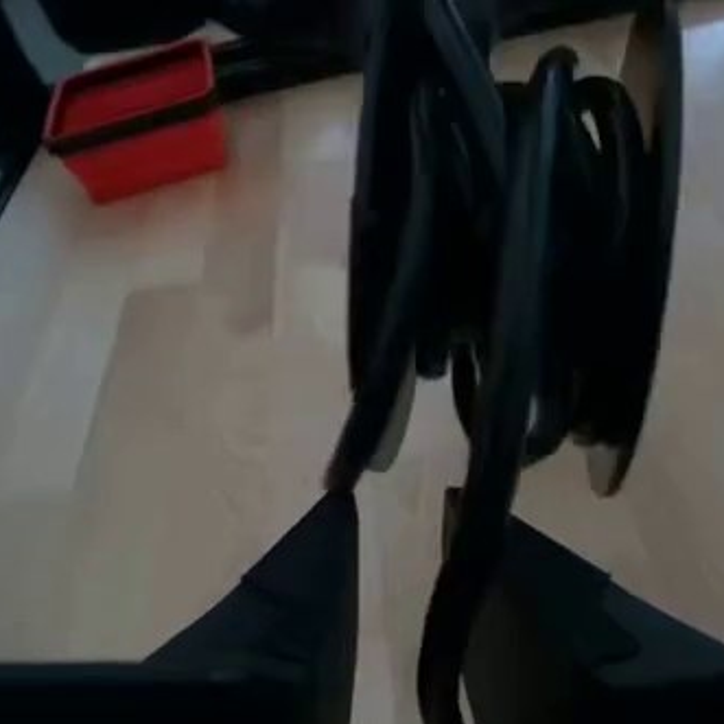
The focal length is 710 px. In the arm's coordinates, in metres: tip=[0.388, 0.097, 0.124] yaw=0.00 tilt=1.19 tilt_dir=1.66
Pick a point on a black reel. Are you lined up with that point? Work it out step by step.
Black reel: at (515, 197)
Where the gripper would land, going straight down: (403, 517)
Error right in the picture: about 0.020 m
Error up in the picture: about 0.006 m
Picture right, in the arm's axes = (cos(yaw), sin(yaw)) = (cos(0.00), sin(0.00)) = (1.000, 0.000)
Picture up, in the arm's axes = (-sin(yaw), cos(yaw)) = (0.000, 1.000)
Move = error right * picture right + error up * picture up = 0.020 * (1.000, 0.000) + 0.006 * (0.000, 1.000) = (0.020, 0.006) m
Goal = tip + move = (0.388, 0.097) + (0.020, 0.006) = (0.408, 0.103) m
Distance to move = sqrt(0.020^2 + 0.006^2) = 0.021 m
Lined up (within 0.02 m)? 0.021 >= 0.02, so no
